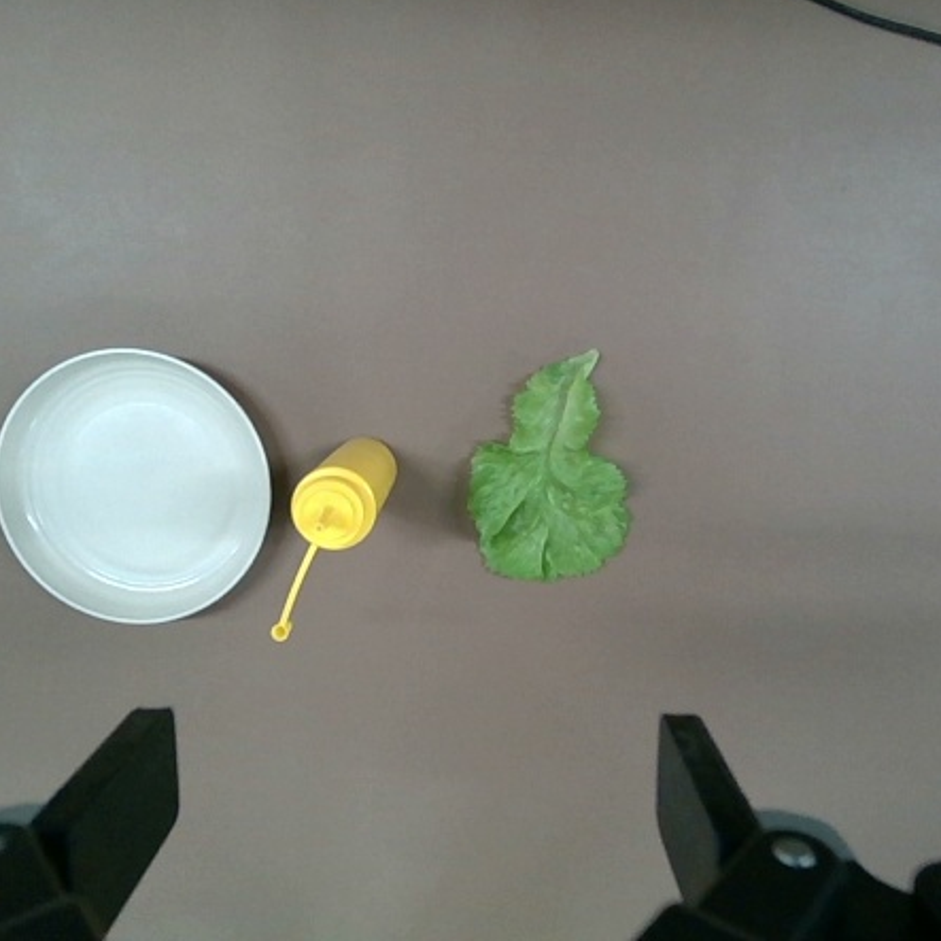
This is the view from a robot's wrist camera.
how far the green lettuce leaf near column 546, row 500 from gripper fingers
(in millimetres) Looks like 425 mm.
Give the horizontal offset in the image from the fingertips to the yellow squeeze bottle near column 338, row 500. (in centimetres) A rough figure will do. For the yellow squeeze bottle near column 338, row 500: 6 cm to the left.
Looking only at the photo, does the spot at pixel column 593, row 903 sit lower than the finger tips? Yes.
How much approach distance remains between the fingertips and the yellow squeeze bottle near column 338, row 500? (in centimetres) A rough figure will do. 29 cm in the pointing direction.
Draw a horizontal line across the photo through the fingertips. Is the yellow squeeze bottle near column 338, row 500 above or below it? In the photo, the yellow squeeze bottle near column 338, row 500 is above the fingertips.
